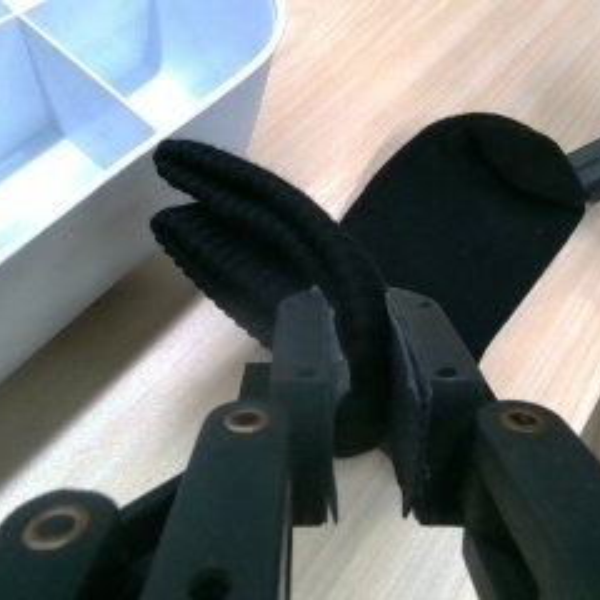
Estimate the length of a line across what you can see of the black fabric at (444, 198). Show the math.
Physical size ≈ 8.7 cm
Endpoints: (391, 158), (541, 270)
Size in the image = sqrt((541 - 391)^2 + (270 - 158)^2) = 187 px
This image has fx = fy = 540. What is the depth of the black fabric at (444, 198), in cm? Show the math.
Depth = focal length * physical size / size in the image = 540 * 8.7 / 187 = 25.1 cm
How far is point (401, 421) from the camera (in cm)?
9.1
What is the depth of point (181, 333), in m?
0.209
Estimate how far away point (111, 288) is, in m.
0.209
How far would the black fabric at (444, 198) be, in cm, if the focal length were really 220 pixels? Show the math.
Depth = focal length * physical size / size in the image = 220 * 8.7 / 187 = 10.2 cm
